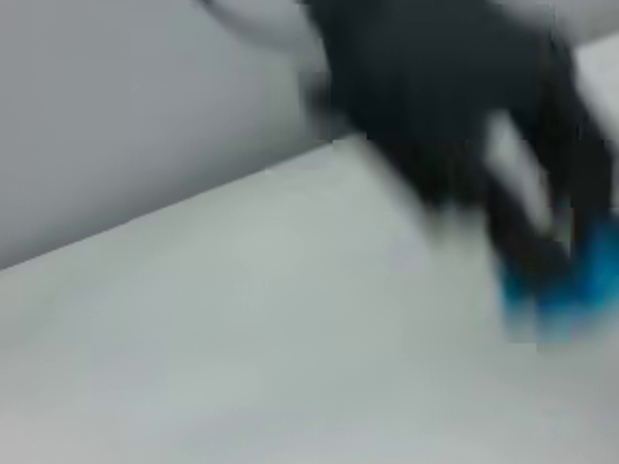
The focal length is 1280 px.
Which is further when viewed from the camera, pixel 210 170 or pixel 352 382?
pixel 210 170

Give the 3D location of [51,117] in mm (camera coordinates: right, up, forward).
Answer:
(-150, 67, 746)

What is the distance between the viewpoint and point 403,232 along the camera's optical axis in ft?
2.129

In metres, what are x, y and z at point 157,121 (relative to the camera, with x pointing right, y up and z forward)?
(-0.091, 0.066, 0.765)

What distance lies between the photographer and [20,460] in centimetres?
56.7

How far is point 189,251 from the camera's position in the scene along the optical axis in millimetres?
708

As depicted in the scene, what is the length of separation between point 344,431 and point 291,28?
0.324m

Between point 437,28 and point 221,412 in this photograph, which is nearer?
point 437,28

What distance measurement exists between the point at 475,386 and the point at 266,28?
0.321m

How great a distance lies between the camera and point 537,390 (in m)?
0.501

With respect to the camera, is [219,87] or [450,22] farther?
[219,87]

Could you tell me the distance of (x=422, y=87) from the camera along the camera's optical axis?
406 mm

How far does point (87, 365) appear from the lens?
625mm

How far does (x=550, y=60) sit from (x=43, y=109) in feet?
1.332

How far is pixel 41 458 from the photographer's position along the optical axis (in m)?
0.563

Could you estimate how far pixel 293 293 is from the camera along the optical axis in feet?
2.057

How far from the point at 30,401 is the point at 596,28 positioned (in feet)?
1.421

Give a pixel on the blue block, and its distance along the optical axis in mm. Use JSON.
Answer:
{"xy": [598, 272], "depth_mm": 418}
